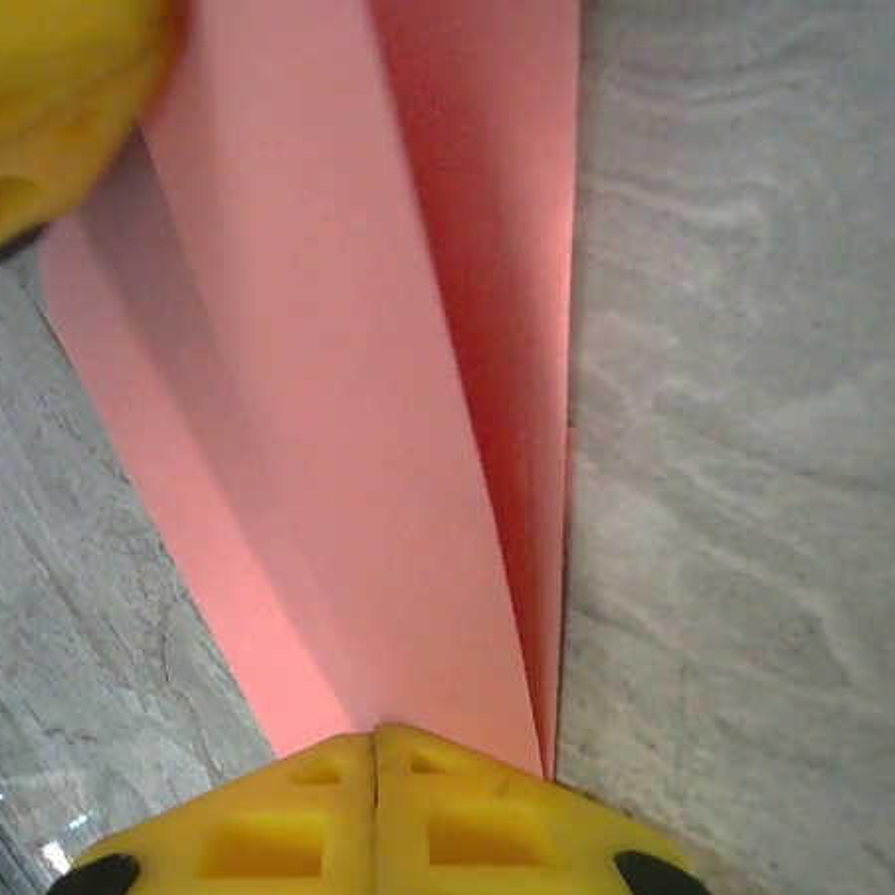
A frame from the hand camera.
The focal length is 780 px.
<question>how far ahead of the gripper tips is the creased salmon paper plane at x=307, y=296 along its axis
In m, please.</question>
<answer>The approach-axis offset between the TCP and the creased salmon paper plane at x=307, y=296 is 0.013 m.</answer>
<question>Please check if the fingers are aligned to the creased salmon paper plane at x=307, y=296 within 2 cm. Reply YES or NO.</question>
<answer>NO</answer>
